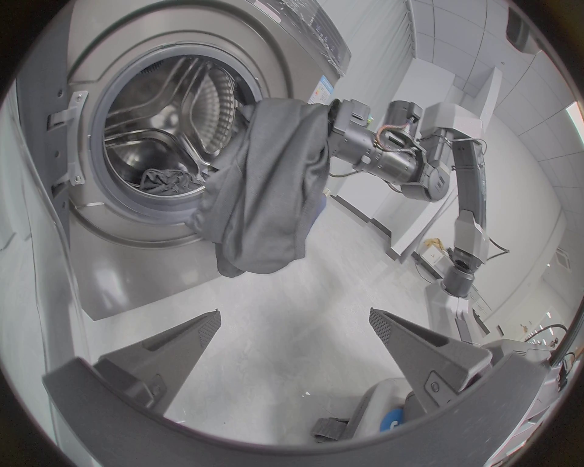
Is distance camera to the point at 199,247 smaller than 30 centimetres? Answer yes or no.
No
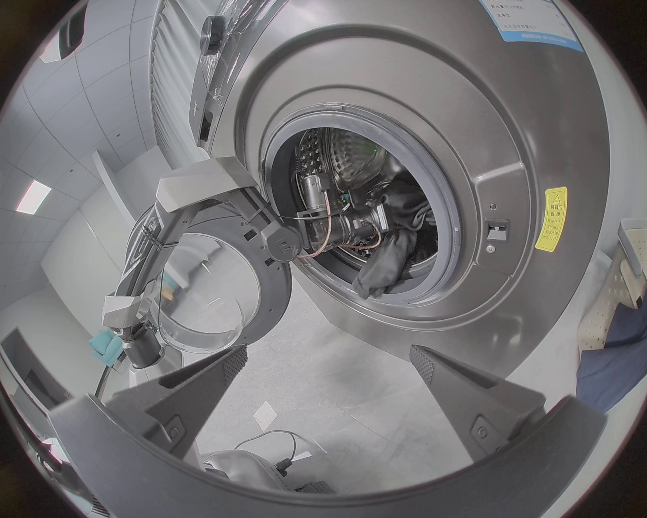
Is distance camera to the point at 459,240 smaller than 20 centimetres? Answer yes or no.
Yes
